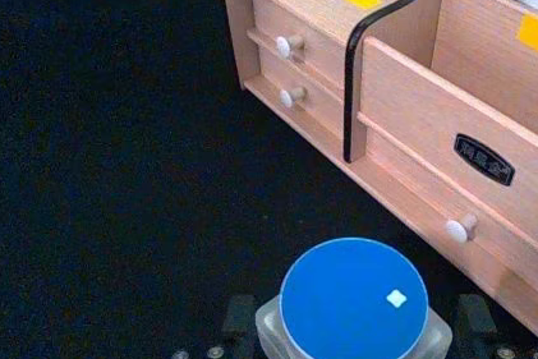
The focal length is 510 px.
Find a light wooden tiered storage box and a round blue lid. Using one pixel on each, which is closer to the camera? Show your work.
Light wooden tiered storage box: at (382, 33), depth ≈ 25.0 cm
Round blue lid: at (352, 295), depth ≈ 18.3 cm
Compare the depths: 18.3 < 25.0
Closer: round blue lid
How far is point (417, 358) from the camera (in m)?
0.185
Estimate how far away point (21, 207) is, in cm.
28.4
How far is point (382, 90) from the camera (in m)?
0.249
